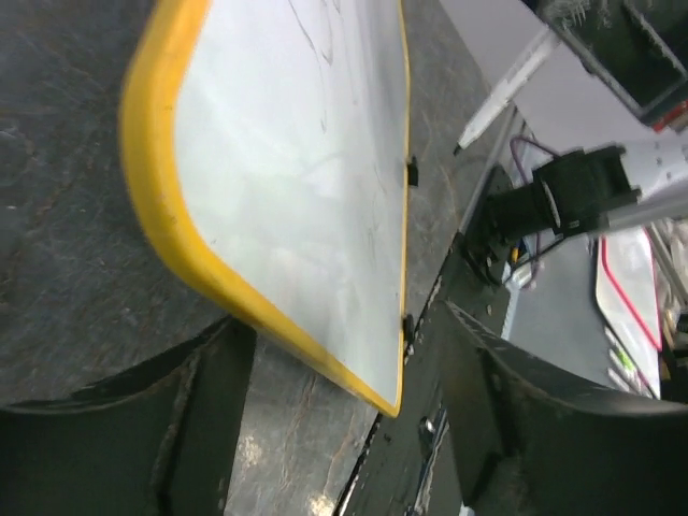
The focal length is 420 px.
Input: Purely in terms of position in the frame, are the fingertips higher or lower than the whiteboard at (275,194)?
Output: Lower
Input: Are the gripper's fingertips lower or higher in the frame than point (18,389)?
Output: Higher
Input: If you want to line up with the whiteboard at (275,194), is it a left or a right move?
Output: Left
